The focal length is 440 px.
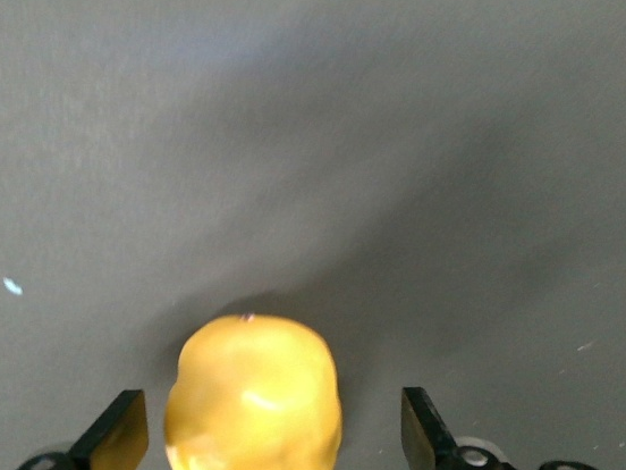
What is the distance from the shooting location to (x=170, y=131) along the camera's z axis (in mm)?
147

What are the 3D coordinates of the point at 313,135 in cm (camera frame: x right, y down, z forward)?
(0.0, -3.4, 15.3)

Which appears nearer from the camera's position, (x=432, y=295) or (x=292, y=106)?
(x=292, y=106)

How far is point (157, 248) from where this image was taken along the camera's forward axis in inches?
6.18

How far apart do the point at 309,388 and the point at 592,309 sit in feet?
0.42

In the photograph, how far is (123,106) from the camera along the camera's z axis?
0.470 feet

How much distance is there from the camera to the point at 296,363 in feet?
0.49

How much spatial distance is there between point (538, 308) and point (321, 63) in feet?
0.43

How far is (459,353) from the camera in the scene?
0.18 meters

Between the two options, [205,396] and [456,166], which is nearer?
[205,396]

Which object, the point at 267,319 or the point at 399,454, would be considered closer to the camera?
the point at 267,319

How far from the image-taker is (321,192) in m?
0.16

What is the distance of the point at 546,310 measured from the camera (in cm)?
18.4

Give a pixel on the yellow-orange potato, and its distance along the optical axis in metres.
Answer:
(255,410), 0.136 metres

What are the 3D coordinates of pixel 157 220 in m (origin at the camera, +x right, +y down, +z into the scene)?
(-0.055, -0.005, 0.154)

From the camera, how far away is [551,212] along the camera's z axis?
172 millimetres

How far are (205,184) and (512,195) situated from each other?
11.4 centimetres

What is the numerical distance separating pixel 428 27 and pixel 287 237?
8.6 centimetres
